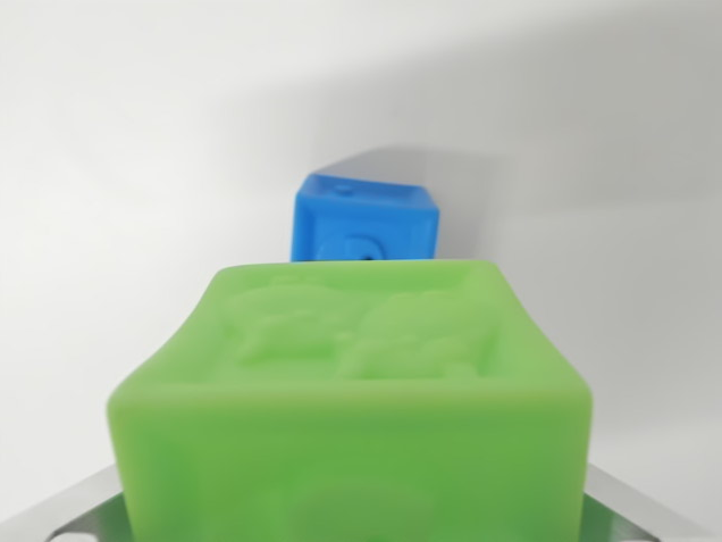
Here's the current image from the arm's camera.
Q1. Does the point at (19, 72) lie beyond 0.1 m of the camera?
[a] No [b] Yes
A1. b

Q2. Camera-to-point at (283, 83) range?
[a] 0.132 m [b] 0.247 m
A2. b

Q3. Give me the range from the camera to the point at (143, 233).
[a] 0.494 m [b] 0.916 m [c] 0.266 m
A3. c

